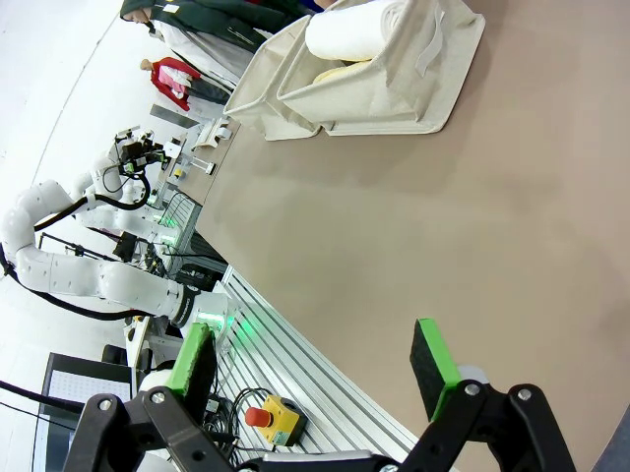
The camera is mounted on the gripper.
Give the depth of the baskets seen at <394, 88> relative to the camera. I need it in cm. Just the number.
36.0
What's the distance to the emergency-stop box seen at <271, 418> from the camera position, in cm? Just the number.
61.1
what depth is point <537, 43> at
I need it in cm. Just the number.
31.4
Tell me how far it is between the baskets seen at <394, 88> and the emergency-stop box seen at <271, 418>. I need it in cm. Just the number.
59.0
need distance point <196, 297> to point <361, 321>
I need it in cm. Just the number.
74.1
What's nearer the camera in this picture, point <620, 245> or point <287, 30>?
point <620, 245>
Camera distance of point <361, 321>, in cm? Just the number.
40.8
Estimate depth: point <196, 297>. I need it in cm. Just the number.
101.7
